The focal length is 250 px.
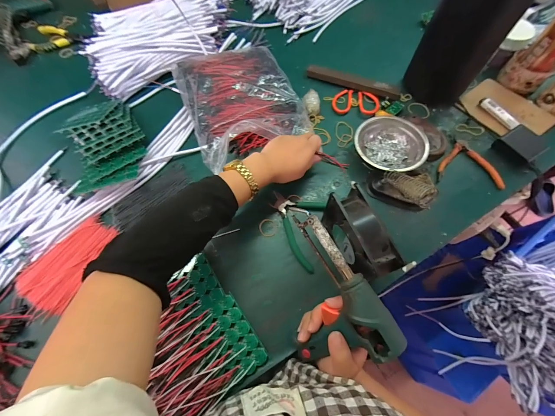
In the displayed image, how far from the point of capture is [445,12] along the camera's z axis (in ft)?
1.41

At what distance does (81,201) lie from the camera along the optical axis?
0.45 m

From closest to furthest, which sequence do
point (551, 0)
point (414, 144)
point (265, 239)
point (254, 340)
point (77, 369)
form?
point (77, 369) → point (254, 340) → point (265, 239) → point (414, 144) → point (551, 0)

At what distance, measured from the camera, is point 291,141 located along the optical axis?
413 millimetres

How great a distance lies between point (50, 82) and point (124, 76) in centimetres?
25.5

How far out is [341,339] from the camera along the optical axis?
0.28 m

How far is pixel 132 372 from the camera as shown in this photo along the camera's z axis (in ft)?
0.67

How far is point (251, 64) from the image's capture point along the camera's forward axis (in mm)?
515

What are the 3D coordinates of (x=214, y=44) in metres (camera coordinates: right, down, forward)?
(-0.149, -0.389, 0.588)

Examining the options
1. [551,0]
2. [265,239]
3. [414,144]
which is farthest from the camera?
[551,0]

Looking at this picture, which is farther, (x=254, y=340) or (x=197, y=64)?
(x=197, y=64)

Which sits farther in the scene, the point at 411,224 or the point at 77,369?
the point at 411,224

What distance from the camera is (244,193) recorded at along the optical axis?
349mm

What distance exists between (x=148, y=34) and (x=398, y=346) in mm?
745

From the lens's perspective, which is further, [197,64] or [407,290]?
[407,290]

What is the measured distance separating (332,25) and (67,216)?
0.76 metres

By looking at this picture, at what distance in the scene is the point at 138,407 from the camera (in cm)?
17.5

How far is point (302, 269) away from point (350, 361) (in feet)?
0.49

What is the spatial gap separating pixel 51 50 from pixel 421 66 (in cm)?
89.4

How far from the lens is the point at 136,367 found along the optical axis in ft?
0.68

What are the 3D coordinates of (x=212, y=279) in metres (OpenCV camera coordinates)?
(-0.103, 0.113, 0.388)

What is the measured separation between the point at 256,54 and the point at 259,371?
23.64 inches

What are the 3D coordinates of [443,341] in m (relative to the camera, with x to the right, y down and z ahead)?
(0.495, 0.398, 0.734)
